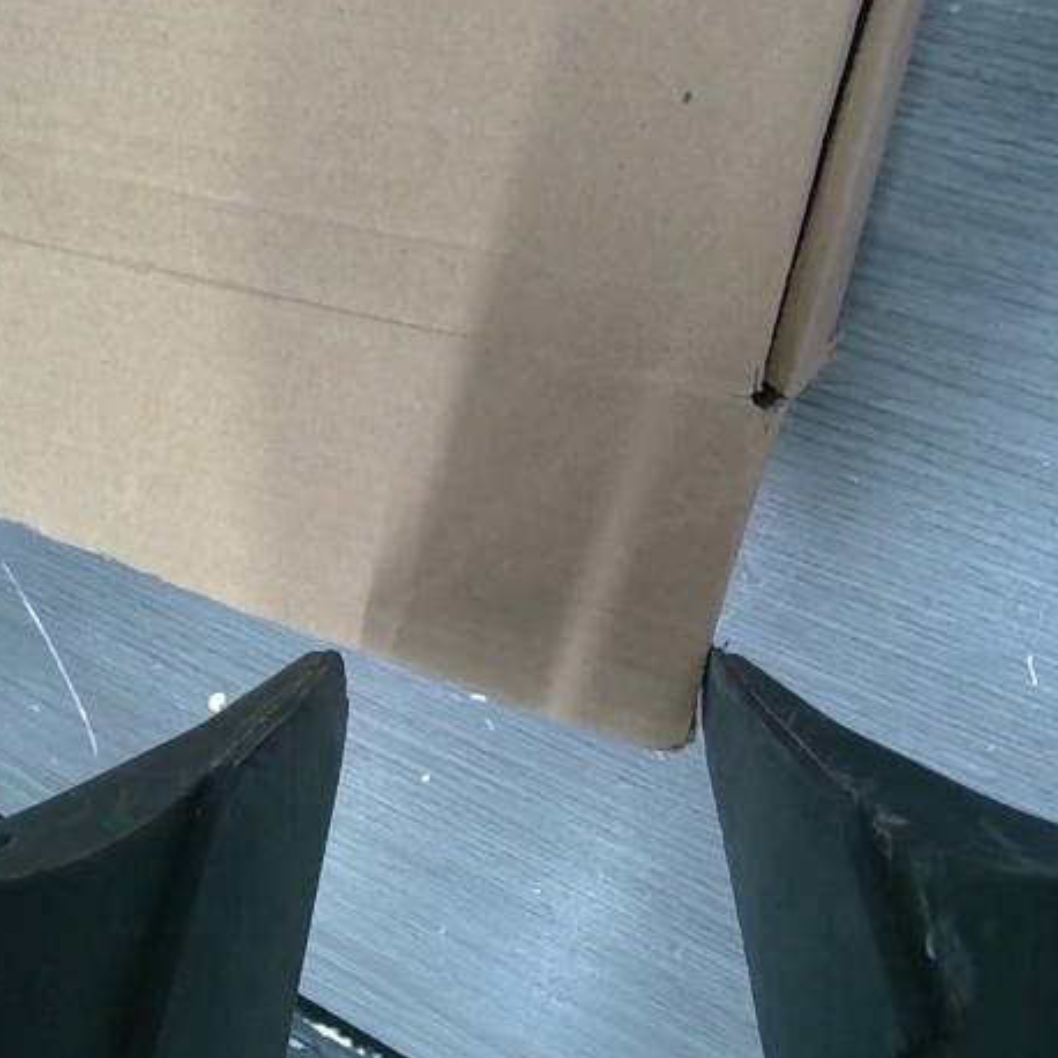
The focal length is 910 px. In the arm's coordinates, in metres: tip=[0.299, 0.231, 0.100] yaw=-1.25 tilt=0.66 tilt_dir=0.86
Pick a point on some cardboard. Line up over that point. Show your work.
Cardboard: at (352, 313)
Spot straight below the gripper: (515, 664)
Offset right in the picture ≈ -0.027 m
Offset up in the picture ≈ 0.056 m
Picture right, in the arm's axes = (cos(yaw), sin(yaw)) = (cos(-1.25), sin(-1.25)) = (0.315, -0.949)
Picture up, in the arm's axes = (-sin(yaw), cos(yaw)) = (0.949, 0.315)
Move = offset right * picture right + offset up * picture up = -0.027 * (0.315, -0.949) + 0.056 * (0.949, 0.315) = (0.045, 0.043) m
New position = tip + move = (0.299, 0.231) + (0.045, 0.043) = (0.344, 0.274) m
Distance to move = sqrt(0.045^2 + 0.043^2) = 0.062 m
Lined up before the move (within 0.02 m)? 0.062 >= 0.02, so no
